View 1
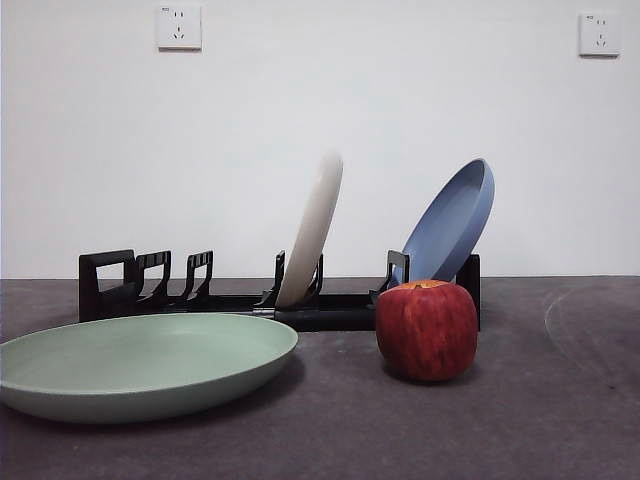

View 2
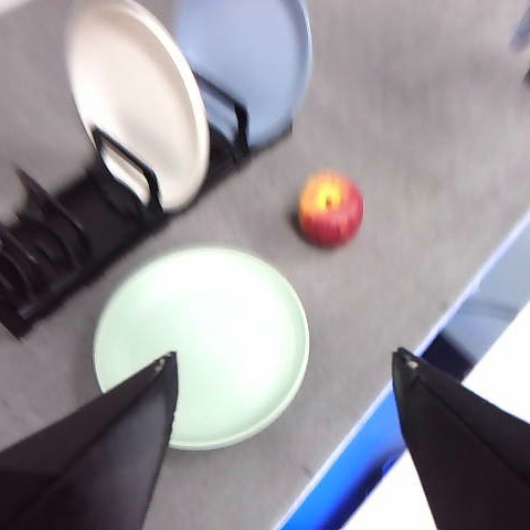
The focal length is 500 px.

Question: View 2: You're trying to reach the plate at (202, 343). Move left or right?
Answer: left

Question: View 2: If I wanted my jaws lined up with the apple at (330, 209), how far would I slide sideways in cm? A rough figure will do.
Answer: 5 cm to the right

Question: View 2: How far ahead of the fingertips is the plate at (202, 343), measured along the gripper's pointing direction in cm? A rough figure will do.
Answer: ~32 cm

